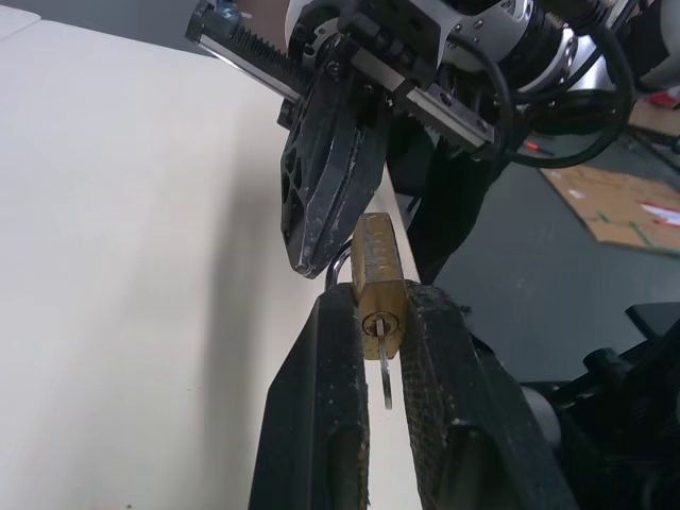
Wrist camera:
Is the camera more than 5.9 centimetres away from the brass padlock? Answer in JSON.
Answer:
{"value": true}
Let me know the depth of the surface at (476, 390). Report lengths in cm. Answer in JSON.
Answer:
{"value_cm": 6.2}
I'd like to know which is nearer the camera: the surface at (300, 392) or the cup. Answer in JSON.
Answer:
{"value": null}
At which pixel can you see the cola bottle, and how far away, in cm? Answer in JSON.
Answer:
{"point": null, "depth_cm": null}
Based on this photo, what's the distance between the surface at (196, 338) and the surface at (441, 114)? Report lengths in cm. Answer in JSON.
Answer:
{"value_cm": 16.0}
